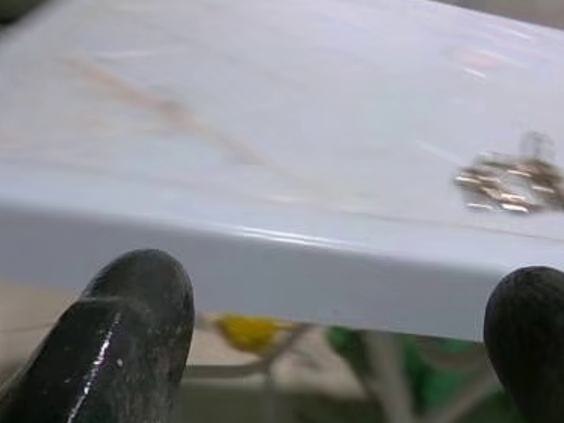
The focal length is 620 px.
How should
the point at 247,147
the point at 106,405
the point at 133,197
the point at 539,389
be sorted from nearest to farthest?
1. the point at 106,405
2. the point at 539,389
3. the point at 133,197
4. the point at 247,147

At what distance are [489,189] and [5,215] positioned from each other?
240 mm

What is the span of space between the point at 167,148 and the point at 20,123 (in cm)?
7.0

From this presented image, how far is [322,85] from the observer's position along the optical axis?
1.478 ft

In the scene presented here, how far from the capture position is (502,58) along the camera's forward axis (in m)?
0.663

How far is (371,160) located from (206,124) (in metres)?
0.093

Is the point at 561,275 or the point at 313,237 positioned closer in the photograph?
the point at 561,275

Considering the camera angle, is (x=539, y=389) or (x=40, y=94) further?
(x=40, y=94)

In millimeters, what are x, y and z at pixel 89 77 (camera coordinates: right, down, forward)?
(-113, -79, 375)

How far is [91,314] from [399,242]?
21.2 centimetres

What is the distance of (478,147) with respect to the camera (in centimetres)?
39.2

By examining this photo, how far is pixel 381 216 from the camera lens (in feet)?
0.948

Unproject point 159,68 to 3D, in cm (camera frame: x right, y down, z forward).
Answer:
(-7.9, -9.4, 41.5)

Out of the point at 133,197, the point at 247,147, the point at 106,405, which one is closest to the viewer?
the point at 106,405

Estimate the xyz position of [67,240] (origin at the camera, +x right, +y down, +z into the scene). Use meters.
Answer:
(-0.086, 0.012, 0.254)

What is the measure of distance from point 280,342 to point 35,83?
2.486 ft

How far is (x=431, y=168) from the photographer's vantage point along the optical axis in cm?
35.0

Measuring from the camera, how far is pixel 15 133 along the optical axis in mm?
292

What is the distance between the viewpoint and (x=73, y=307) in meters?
0.077

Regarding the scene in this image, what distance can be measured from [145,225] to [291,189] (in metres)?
0.075

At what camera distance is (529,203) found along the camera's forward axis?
332mm

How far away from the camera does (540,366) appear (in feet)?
0.277

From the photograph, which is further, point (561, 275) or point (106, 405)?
point (561, 275)
